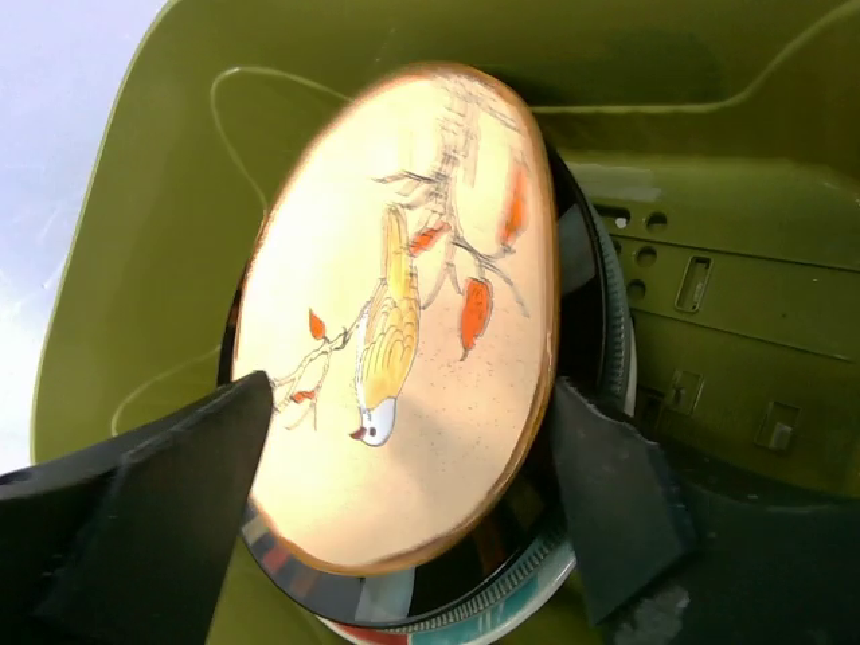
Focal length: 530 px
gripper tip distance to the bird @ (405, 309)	58 mm
